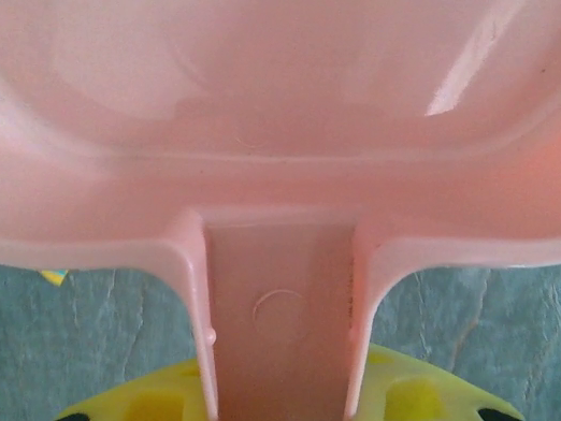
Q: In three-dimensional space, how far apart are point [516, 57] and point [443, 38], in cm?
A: 1.4 centimetres
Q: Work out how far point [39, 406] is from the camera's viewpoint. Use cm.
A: 28.6 centimetres
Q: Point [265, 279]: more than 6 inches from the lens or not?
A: No
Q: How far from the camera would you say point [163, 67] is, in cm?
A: 8.0 centimetres
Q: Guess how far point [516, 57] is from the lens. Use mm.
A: 78 millimetres
